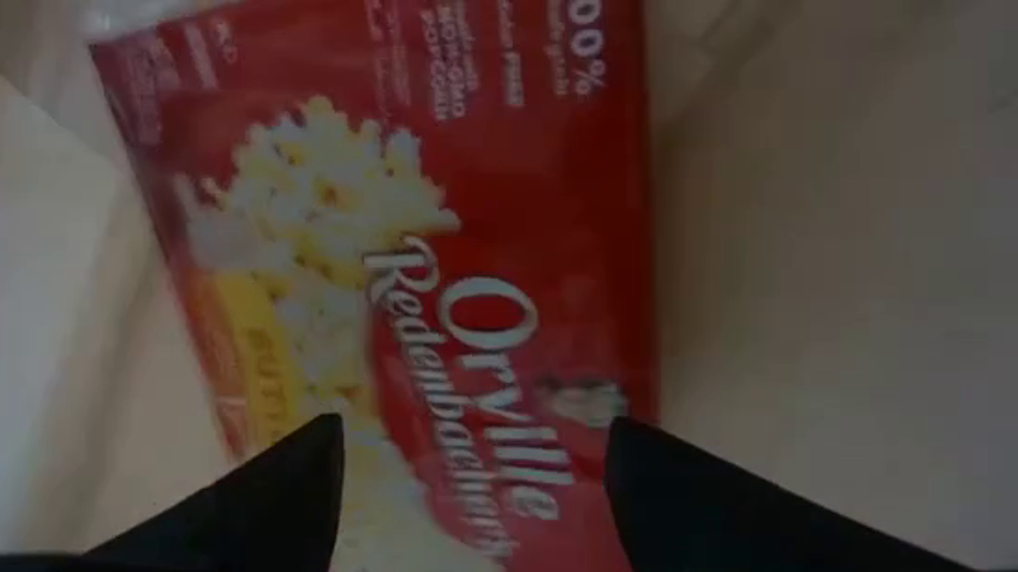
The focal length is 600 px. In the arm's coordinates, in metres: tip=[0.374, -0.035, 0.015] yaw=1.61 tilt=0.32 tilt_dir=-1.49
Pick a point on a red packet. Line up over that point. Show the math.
Red packet: pixel (424, 296)
Going straight down, the gripper lands at: (509, 390)
Gap right in the picture ~ -0.018 m
Gap up in the picture ~ 0.020 m
Picture right, in the arm's axes = (cos(yaw), sin(yaw)) = (cos(1.61), sin(1.61)) = (-0.039, 0.999)
Picture up, in the arm's axes = (-sin(yaw), cos(yaw)) = (-0.999, -0.039)
Move = gap right * picture right + gap up * picture up = -0.018 * (-0.039, 0.999) + 0.020 * (-0.999, -0.039) = (-0.019, -0.019) m
Target = tip + move = (0.374, -0.035) + (-0.019, -0.019) = (0.355, -0.054) m
Distance to move = sqrt((-0.019)**2 + (-0.019)**2) = 0.027 m
Already lined up (within 0.02 m)? 0.027 >= 0.02, so no
